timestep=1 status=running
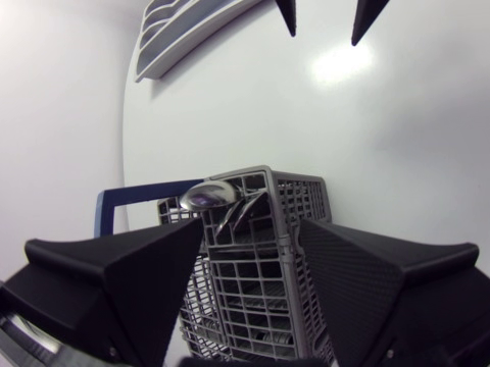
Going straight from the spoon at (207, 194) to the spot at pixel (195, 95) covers 30 centimetres.
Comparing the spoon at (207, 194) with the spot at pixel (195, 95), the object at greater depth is the spot at pixel (195, 95).
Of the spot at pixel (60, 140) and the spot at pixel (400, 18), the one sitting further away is the spot at pixel (60, 140).
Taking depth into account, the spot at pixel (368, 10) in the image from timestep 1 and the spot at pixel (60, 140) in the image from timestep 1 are 67 centimetres apart.
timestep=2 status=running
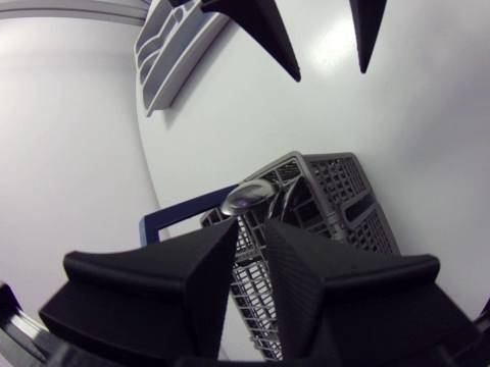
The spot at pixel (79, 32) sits 69 centimetres from the camera.
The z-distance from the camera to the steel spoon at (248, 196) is 16 centimetres.
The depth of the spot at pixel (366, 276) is 4 centimetres.
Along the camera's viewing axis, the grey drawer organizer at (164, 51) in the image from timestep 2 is 42 centimetres out.
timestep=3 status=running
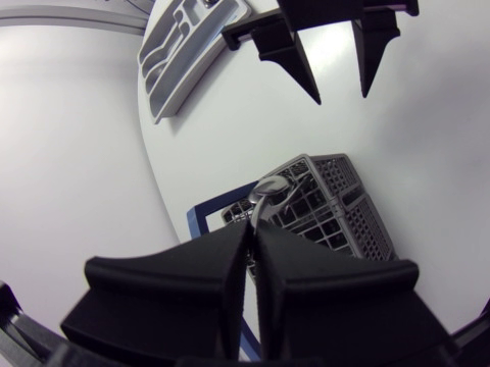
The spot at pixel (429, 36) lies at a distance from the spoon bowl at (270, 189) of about 28 centimetres.
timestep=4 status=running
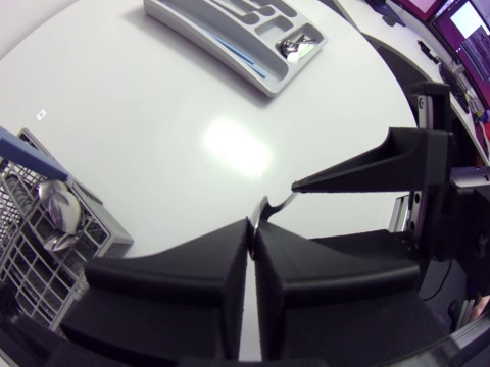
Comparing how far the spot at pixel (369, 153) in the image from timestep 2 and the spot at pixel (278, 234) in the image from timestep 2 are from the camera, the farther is the spot at pixel (369, 153) in the image from timestep 2.
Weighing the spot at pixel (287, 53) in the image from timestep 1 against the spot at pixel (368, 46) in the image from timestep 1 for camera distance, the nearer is the spot at pixel (368, 46) in the image from timestep 1.
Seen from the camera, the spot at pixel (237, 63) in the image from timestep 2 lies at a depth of 34 centimetres.
